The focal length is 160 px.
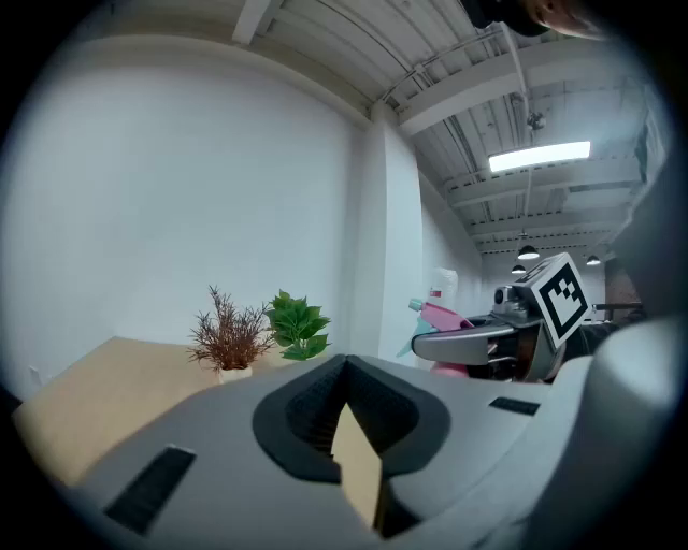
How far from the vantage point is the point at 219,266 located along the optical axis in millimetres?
679

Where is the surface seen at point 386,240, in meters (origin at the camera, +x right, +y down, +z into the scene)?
(0.264, -0.221, 1.014)

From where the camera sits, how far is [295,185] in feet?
2.951

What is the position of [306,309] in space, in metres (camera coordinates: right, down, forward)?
(-0.128, 0.119, 0.525)

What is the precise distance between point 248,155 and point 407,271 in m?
1.263

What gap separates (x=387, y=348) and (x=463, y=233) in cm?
297.7

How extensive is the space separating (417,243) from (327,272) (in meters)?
0.745

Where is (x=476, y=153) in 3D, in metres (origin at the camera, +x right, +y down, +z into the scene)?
(1.753, -1.625, 1.503)

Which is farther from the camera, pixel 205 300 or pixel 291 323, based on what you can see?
pixel 205 300

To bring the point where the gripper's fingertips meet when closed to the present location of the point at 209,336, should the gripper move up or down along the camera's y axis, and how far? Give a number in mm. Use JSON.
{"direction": "down", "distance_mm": 113}

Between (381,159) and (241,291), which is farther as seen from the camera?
(381,159)

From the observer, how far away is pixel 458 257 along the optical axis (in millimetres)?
2448

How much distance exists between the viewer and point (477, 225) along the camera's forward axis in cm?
294.5

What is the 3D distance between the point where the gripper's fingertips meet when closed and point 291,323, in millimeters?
431

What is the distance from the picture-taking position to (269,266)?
2.713 ft

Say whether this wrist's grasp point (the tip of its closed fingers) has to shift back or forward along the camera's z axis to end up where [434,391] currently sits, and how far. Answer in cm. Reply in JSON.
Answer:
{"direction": "back", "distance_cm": 5.3}

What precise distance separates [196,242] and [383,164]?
1318 millimetres

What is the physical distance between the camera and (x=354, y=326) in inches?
43.91

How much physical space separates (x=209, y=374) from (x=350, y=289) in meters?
0.923

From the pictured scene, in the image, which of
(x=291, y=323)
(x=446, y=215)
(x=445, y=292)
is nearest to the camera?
(x=291, y=323)

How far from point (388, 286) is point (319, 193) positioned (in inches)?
29.57

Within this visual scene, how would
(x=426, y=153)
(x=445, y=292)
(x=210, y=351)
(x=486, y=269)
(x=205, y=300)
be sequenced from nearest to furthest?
(x=210, y=351) < (x=205, y=300) < (x=445, y=292) < (x=426, y=153) < (x=486, y=269)

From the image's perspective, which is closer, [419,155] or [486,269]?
[419,155]

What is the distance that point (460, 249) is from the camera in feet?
8.311

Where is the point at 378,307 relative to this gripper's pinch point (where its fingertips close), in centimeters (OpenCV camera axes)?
(20.3, 15.8, 88.9)

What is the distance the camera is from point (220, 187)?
2.157 feet

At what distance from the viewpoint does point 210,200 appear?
632 millimetres
